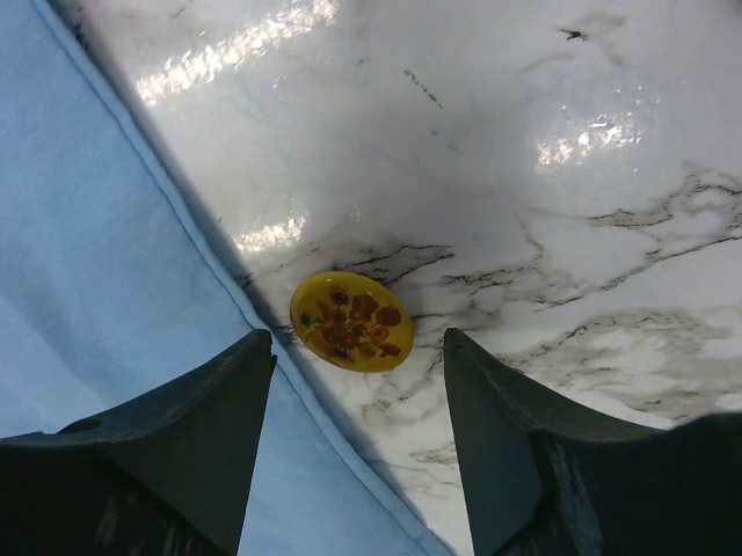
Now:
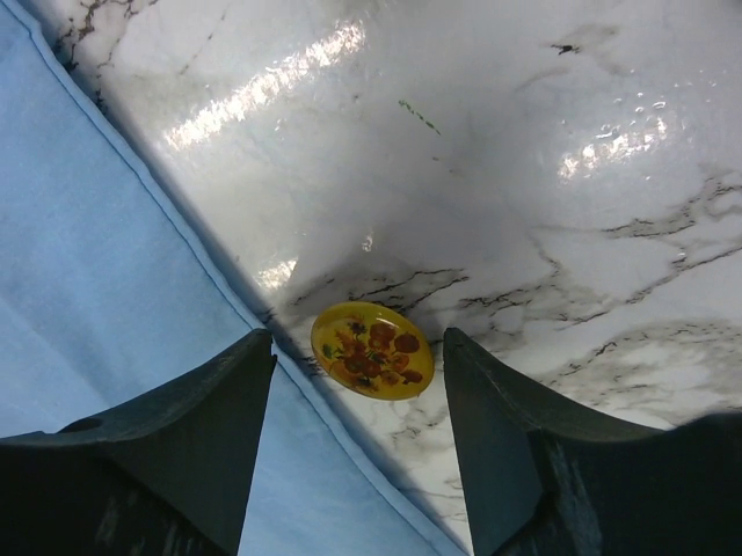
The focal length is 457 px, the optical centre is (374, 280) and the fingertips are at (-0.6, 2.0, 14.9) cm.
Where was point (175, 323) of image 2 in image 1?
[147, 283]
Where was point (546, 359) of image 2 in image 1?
[520, 340]
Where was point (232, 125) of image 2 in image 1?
[226, 78]
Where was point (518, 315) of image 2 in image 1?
[499, 295]
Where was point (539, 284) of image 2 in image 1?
[522, 266]
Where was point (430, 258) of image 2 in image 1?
[420, 234]
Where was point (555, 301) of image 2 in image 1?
[535, 284]
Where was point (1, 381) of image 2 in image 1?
out of view
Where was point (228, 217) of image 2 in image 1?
[214, 175]
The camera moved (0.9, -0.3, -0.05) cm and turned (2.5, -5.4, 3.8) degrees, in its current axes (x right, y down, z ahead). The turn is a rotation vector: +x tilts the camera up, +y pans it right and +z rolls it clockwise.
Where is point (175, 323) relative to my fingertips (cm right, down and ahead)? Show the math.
In image 1: (147, 283)
Lens distortion: small
Without the rotation = (147, 283) rotated by (-2.5, 5.4, -3.8) degrees = (199, 316)
Shift in x = 199 − 175 = 24 px
Pixels from centre = 199 − 374 = -175 px
Depth = (focal length × move right − pixels from centre × move ahead) ÷ shift = (457 × 0.9 − (-175) × (-0.05)) ÷ 24 = (411.3 − 8.75) ÷ 24 = 402.55 ÷ 24 = 16.8 cm
Right of the camera = (x − centre x) × depth ÷ focal length = (175 − 374) × 16.8 ÷ 457 = -7.3 cm
Down from the camera = (y − centre y) × depth ÷ focal length = (323 − 280) × 16.8 ÷ 457 = 1.6 cm
From the fingertips = (right, down, depth) − fingertips = (-7.3, 1.6, 16.8) − (-0.6, 2.0, 14.9) = (-6.7, -0.4, 1.9) cm
Between the fingers? no
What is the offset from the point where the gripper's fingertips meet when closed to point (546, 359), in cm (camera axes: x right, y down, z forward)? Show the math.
In image 1: (520, 340)
Lens distortion: small
Without the rotation = (520, 340) rotated by (-2.5, 5.4, -3.8) degrees = (575, 351)
Shift in x = 575 − 546 = 29 px
Pixels from centre = 575 − 374 = 201 px
Depth = (focal length × move right − pixels from centre × move ahead) ÷ shift = (457 × 0.9 − 201 × (-0.05)) ÷ 29 = (411.3 − (-10.05)) ÷ 29 = 421.35 ÷ 29 = 14.5 cm
Right of the camera = (x − centre x) × depth ÷ focal length = (546 − 374) × 14.5 ÷ 457 = 5.5 cm
Down from the camera = (y − centre y) × depth ÷ focal length = (359 − 280) × 14.5 ÷ 457 = 2.5 cm
From the fingertips = (right, down, depth) − fingertips = (5.5, 2.5, 14.5) − (-0.6, 2.0, 14.9) = (6.1, 0.5, -0.4) cm
Between the fingers? no
